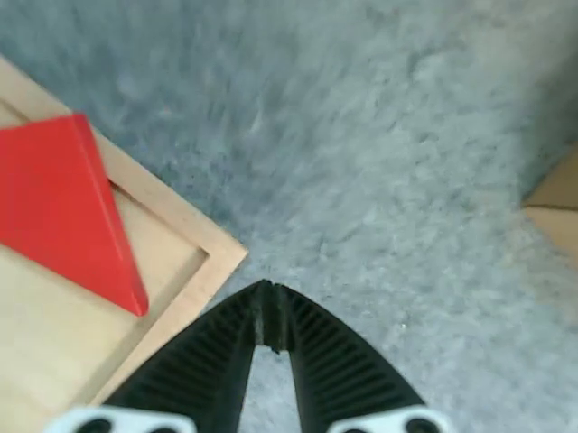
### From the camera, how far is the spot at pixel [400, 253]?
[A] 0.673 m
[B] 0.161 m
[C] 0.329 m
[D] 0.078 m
B

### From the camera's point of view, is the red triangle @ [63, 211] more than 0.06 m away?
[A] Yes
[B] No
A

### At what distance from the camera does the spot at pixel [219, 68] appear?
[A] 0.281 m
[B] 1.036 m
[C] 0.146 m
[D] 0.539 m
C

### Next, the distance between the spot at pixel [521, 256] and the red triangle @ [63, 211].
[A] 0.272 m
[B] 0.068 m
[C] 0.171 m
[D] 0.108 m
C

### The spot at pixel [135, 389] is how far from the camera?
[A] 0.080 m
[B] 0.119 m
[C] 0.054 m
A

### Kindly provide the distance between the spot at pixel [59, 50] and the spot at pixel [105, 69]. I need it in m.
0.016 m

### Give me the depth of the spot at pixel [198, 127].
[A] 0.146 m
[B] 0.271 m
A

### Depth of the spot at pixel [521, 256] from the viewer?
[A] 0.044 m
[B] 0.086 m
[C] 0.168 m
C

